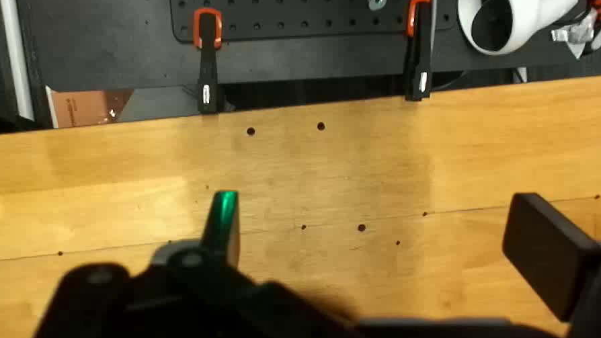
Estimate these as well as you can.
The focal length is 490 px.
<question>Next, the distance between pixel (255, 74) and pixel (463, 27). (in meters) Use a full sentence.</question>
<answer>The distance separating pixel (255, 74) and pixel (463, 27) is roughly 0.249 meters.</answer>
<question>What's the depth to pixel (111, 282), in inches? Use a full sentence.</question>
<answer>Pixel (111, 282) sits 4.0 inches from the camera.</answer>
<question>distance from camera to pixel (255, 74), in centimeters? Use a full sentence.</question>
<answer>The camera sees pixel (255, 74) at a depth of 58.5 centimeters.</answer>
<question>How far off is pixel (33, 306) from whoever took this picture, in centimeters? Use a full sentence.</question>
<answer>The depth of pixel (33, 306) is 57.5 centimeters.</answer>
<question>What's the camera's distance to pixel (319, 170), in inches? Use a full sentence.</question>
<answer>Pixel (319, 170) has a depth from the camera of 23.0 inches.</answer>
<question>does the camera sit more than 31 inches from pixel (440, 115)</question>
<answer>No</answer>
